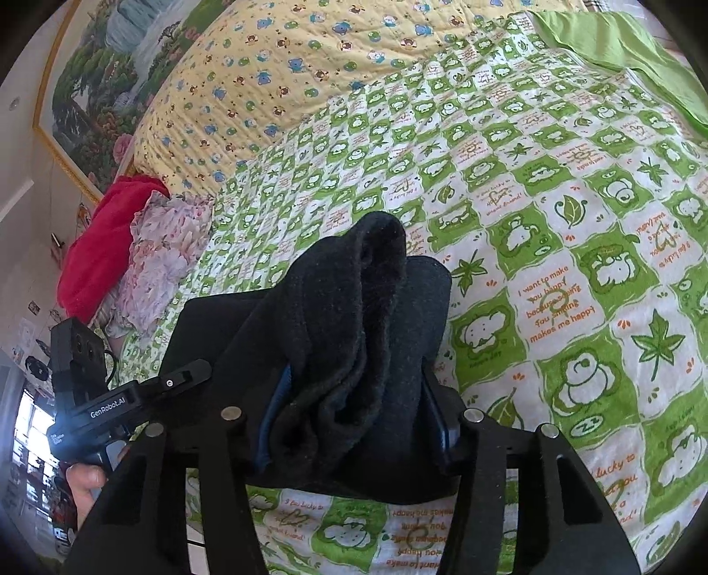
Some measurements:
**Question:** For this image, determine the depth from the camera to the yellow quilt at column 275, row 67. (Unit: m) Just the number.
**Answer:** 0.422

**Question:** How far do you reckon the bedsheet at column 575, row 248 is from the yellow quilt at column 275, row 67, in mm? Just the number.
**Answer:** 628

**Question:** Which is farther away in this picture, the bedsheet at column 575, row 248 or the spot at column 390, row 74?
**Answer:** spot at column 390, row 74

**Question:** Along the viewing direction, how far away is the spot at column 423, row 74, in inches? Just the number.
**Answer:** 14.3

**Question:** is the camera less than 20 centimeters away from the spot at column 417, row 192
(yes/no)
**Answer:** no

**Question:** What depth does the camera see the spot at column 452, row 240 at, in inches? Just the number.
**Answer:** 7.0

